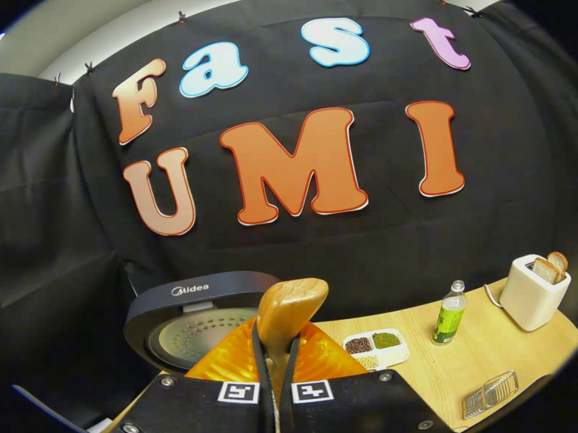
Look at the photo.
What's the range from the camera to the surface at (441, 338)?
Roughly 0.411 m
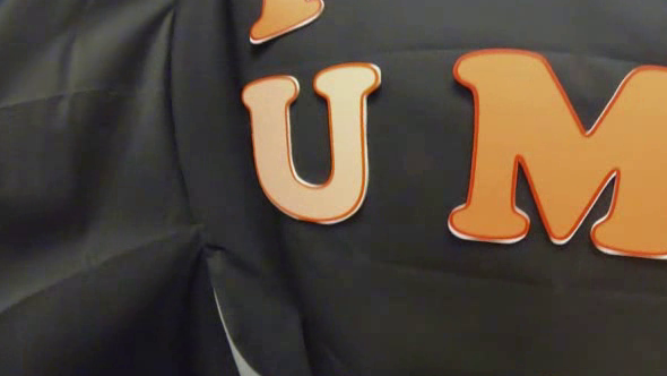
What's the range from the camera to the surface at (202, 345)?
Roughly 0.845 m
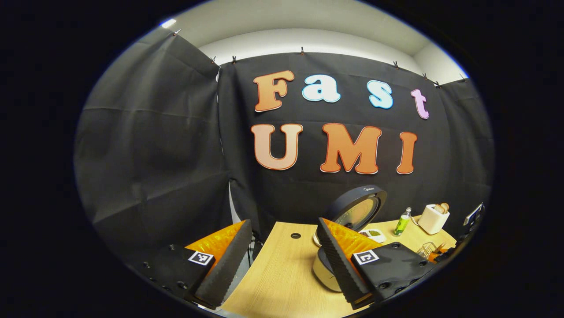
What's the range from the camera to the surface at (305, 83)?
Roughly 0.748 m
